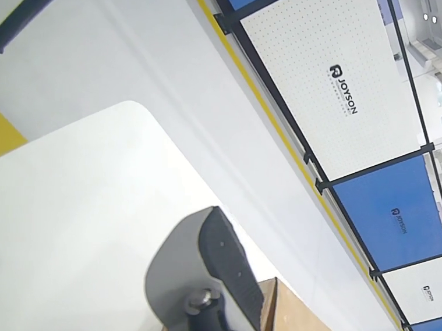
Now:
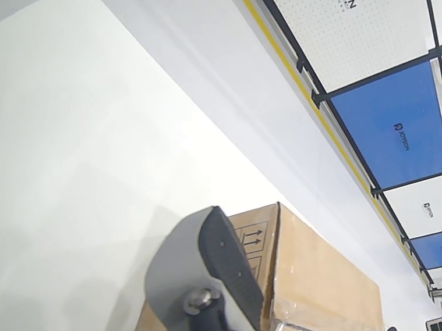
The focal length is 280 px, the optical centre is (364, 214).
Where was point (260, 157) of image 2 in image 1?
[263, 238]
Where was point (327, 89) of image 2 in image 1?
[330, 178]
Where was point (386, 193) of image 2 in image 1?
[385, 275]
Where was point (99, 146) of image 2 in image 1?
[130, 225]
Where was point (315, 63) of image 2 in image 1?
[320, 156]
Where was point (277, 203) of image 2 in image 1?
[274, 278]
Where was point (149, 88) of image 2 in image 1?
[178, 179]
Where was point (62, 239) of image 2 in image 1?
[83, 302]
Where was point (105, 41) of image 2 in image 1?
[150, 142]
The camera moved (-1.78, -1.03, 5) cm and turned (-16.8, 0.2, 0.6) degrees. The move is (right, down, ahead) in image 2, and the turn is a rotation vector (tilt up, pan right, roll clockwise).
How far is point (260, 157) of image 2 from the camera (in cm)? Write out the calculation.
Match in image 1: (263, 238)
Lens distortion: small
Corrected for the turn = (263, 238) rotated by (16.8, -0.2, -0.6) degrees = (260, 156)
Disparity in y = 156 - 157 = -1 px, too small to triangulate
Depth by eye ≈ 155.6 cm
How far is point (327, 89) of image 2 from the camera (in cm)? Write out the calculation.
Match in image 1: (330, 178)
Lens distortion: small
Corrected for the turn = (330, 178) rotated by (16.8, -0.2, -0.6) degrees = (325, 89)
Disparity in x = 325 - 327 = -2 px, too small to triangulate
Depth by eye ≈ 241.4 cm
